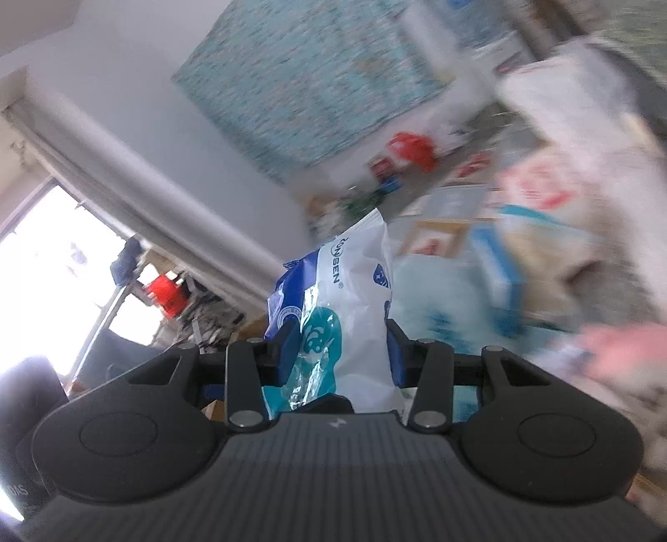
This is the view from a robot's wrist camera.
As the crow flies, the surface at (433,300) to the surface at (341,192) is 1730 mm.
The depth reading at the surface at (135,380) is 65 mm.
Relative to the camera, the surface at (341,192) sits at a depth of 1968 mm.
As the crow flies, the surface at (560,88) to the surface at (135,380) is 515 mm.
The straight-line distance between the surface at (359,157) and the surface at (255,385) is 1860 mm.
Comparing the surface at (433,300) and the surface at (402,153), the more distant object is the surface at (402,153).
